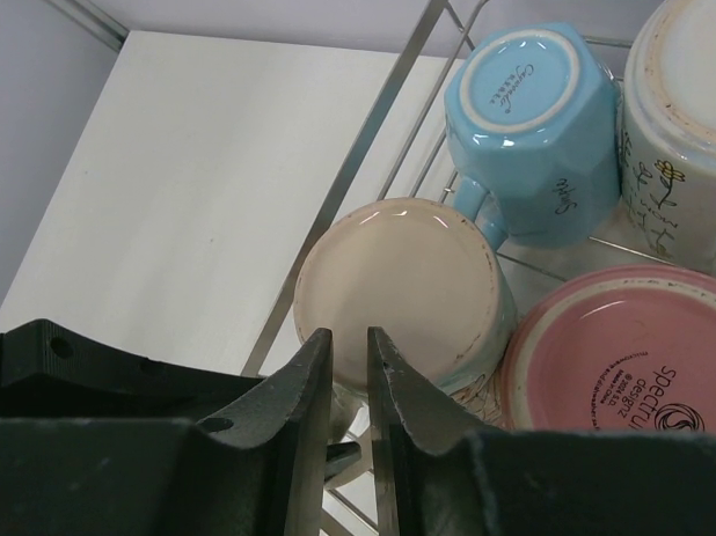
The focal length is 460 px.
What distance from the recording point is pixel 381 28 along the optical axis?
1.237ft

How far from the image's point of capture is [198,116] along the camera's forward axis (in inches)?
19.57

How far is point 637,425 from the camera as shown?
0.135 m

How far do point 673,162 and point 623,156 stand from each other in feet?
0.124

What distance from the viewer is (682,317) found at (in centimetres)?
13.5

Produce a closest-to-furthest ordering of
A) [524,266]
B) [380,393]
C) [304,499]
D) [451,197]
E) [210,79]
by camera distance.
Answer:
[304,499], [380,393], [524,266], [451,197], [210,79]

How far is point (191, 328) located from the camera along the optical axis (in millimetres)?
422

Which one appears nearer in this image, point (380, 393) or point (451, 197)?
point (380, 393)

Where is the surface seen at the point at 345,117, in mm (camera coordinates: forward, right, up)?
(400, -11, 132)

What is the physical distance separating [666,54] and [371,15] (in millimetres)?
266

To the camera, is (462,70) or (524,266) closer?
(462,70)

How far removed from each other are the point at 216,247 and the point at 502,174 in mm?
309

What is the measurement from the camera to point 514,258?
0.297 meters

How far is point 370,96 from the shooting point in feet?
1.290

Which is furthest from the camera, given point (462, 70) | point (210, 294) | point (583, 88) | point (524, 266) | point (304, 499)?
point (210, 294)

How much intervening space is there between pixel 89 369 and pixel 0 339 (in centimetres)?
2.6

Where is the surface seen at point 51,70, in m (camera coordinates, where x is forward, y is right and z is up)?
(0.605, -0.409, 0.264)

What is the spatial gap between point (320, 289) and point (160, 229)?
369 mm

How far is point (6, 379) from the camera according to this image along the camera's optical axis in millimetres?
126

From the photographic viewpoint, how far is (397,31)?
0.372 m

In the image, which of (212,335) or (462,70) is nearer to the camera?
(462,70)

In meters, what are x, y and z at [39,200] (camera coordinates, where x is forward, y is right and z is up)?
(0.640, -0.451, 0.095)

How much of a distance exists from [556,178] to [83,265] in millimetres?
526
